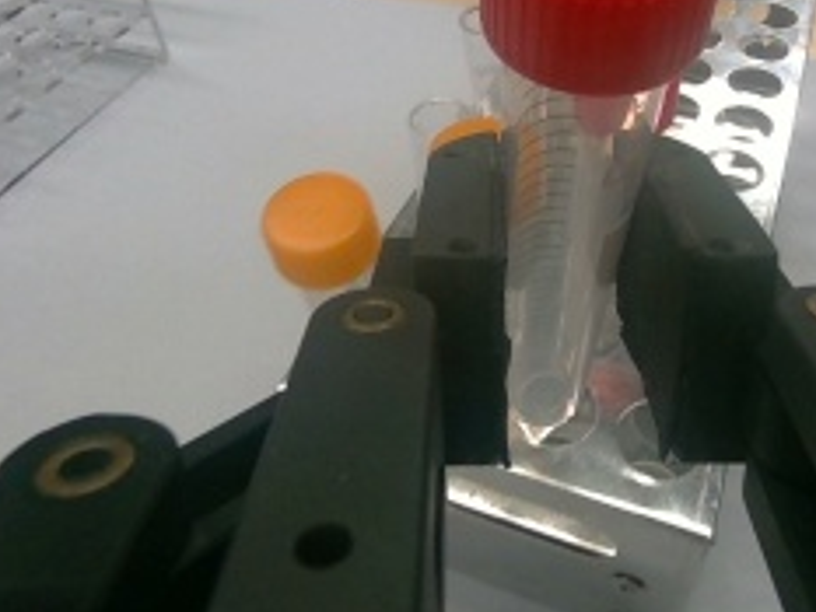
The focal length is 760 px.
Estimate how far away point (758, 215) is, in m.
0.211
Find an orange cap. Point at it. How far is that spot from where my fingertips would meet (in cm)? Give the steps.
Where the fingertips would meet: pixel (567, 250), depth ≈ 11.2 cm
Orange cap: pixel (320, 225), depth ≈ 14.0 cm
Forward = object depth − fingertip depth = 14.0 − 11.2 = 2.8 cm
Right of the fingertips ≈ -4.3 cm
Down from the fingertips ≈ -0.3 cm
Distance = √(forward² + right² + down²) = √(2.8² + (-4.3)² + (-0.3)²) = 5.1 cm
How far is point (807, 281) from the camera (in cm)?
29.1
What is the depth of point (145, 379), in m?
0.267
